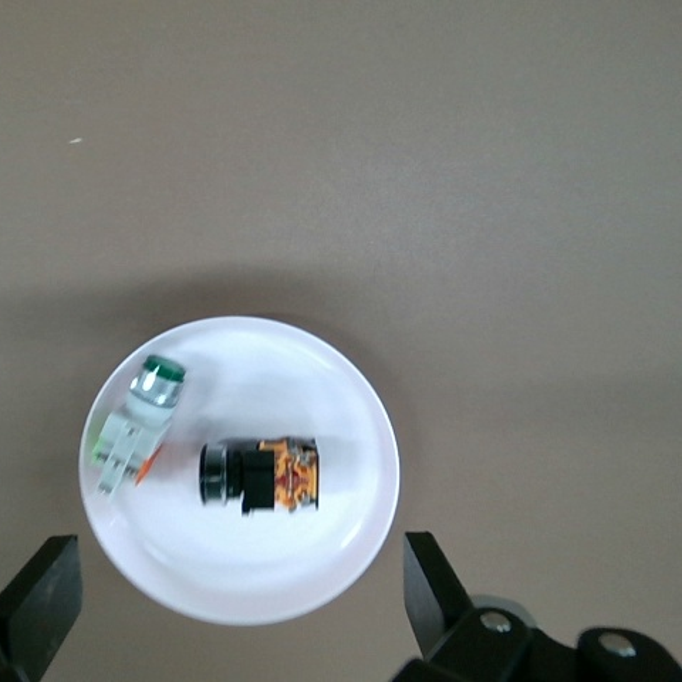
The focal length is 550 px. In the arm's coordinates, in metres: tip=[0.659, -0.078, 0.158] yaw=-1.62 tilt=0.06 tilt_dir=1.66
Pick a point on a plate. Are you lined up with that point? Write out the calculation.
Plate: pixel (263, 380)
Spot straight below the gripper: (272, 410)
Gap right in the image ≈ -0.005 m
Gap up in the image ≈ 0.019 m
Image right, in the arm's axes = (cos(yaw), sin(yaw)) = (cos(-1.62), sin(-1.62)) = (-0.049, -0.999)
Image up, in the arm's axes = (-sin(yaw), cos(yaw)) = (0.999, -0.049)
Move = gap right × image right + gap up × image up = -0.005 × (-0.049, -0.999) + 0.019 × (0.999, -0.049) = (0.019, 0.004) m
New position = tip + move = (0.659, -0.078) + (0.019, 0.004) = (0.678, -0.074) m
Length of the move = √(0.019² + 0.004²) = 0.019 m
Lined up (within 0.02 m)? 0.019 < 0.02, so yes
